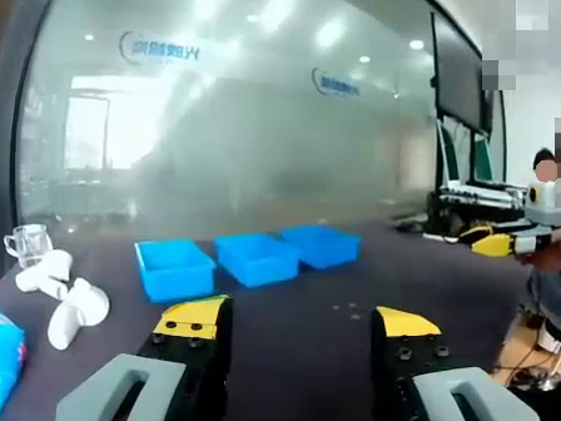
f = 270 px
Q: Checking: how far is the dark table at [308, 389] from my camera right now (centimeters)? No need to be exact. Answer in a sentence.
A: I'd say 22 cm.
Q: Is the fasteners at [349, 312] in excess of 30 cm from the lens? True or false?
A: True
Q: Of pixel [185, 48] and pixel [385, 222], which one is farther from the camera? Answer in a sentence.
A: My answer is pixel [385, 222].
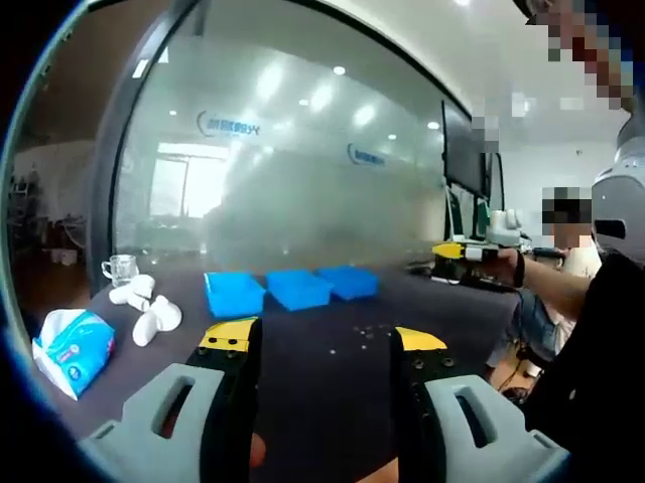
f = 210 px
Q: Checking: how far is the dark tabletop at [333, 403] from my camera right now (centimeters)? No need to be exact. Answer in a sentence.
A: I'd say 18 cm.
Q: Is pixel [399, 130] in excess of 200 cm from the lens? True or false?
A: False
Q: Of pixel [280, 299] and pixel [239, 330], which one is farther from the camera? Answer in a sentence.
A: My answer is pixel [280, 299].
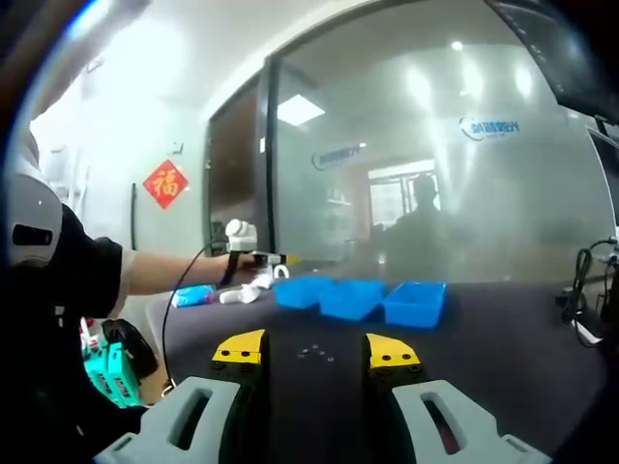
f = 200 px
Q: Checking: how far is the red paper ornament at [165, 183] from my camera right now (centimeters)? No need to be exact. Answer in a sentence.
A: I'd say 135 cm.
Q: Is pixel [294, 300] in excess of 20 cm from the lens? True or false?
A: True
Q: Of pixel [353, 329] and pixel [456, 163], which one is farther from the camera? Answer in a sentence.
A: My answer is pixel [456, 163].
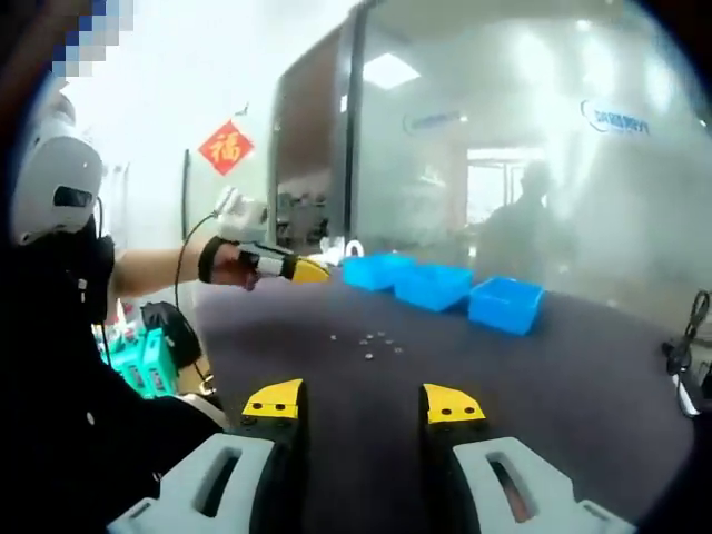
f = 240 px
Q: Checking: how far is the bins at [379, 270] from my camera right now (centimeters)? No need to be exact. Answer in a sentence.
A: I'd say 53 cm.
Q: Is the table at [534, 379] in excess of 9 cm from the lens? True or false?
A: True
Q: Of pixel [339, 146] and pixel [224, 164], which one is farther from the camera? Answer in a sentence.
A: My answer is pixel [224, 164].
